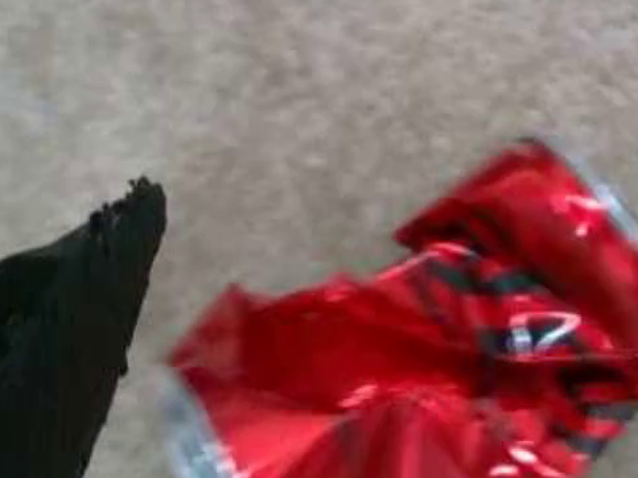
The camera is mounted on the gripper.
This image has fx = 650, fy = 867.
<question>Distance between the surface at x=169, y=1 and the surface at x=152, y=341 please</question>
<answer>~10.3 cm</answer>
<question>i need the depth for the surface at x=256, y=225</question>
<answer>Roughly 21.8 cm from the viewpoint.</answer>
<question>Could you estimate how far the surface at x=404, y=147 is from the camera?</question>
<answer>I'd say 22.0 cm.</answer>
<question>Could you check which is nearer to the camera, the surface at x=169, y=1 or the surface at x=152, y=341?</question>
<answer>That's the surface at x=152, y=341.</answer>
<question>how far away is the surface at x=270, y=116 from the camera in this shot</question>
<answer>It's about 23.1 cm away.</answer>
